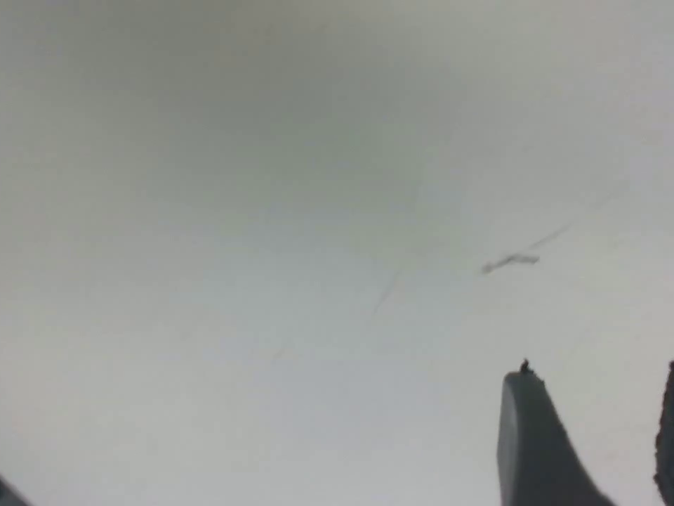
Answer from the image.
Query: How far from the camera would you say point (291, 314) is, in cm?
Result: It's roughly 23.6 cm from the lens.
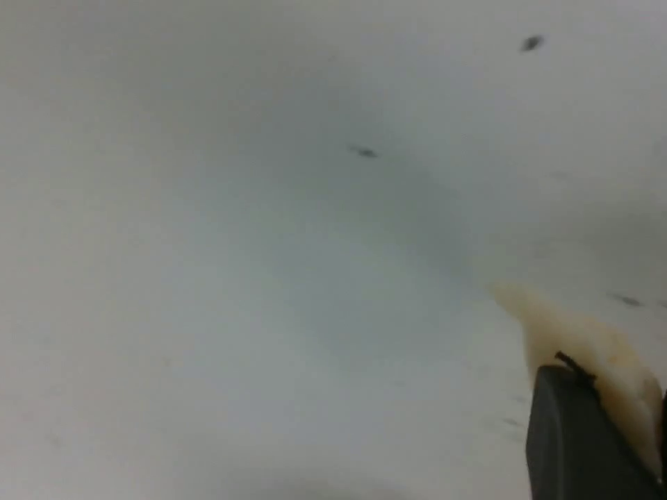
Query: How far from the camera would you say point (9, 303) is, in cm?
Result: It's roughly 15.7 cm from the lens.
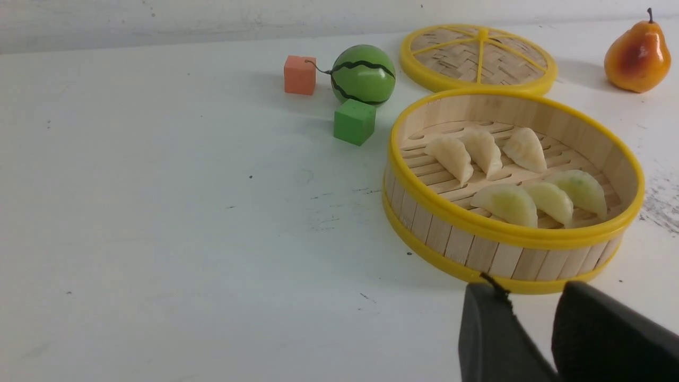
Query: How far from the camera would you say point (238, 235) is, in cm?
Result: It's roughly 41.4 cm from the lens.
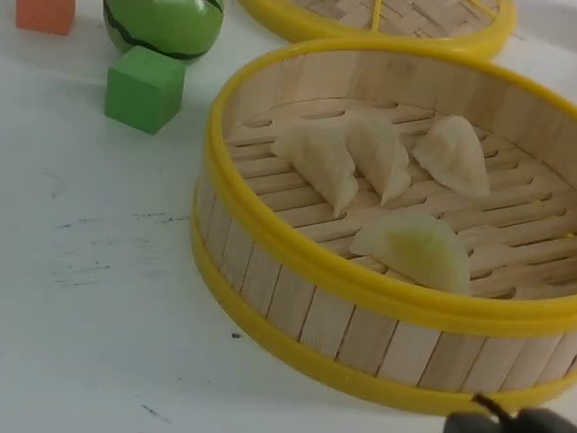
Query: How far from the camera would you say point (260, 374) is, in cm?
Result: It's roughly 38.8 cm from the lens.
